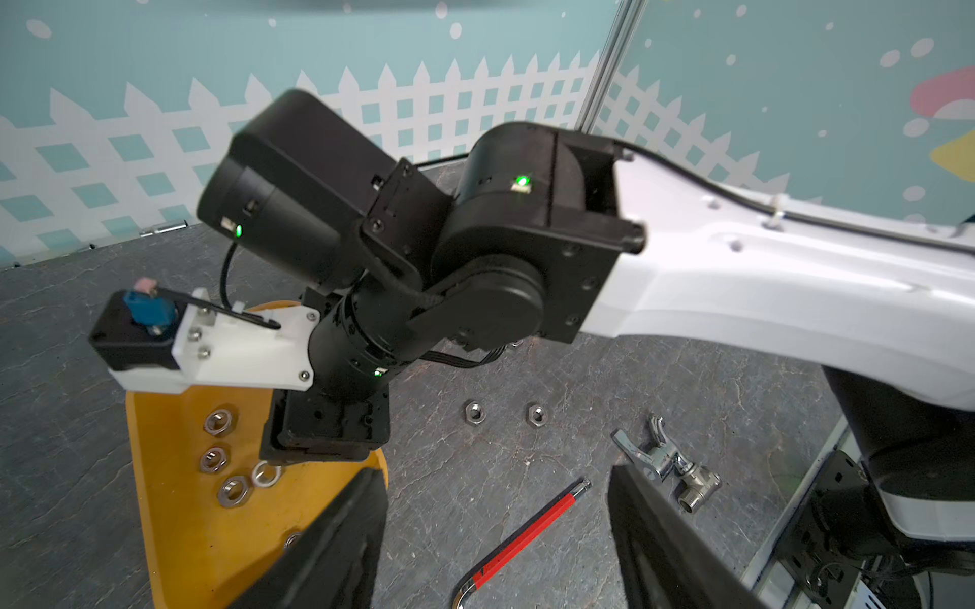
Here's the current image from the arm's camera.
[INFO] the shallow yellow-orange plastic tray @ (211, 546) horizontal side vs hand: left
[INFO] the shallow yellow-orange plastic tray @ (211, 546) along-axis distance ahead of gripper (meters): 0.112
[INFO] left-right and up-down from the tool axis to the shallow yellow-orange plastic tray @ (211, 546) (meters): 0.248 left, then 0.233 down
